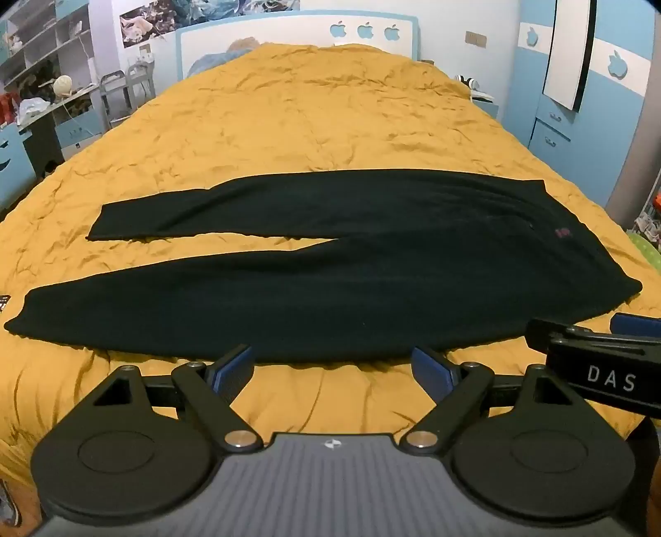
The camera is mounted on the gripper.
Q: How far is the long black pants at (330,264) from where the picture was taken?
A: 0.404 m.
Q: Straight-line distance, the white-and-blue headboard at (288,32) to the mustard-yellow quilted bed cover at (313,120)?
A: 1.217 m.
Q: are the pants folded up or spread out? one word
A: spread
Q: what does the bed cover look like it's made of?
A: soft quilted fabric
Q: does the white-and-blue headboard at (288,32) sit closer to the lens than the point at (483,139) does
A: No.
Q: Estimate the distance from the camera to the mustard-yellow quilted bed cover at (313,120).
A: 0.811 m.
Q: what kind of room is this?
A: a bedroom
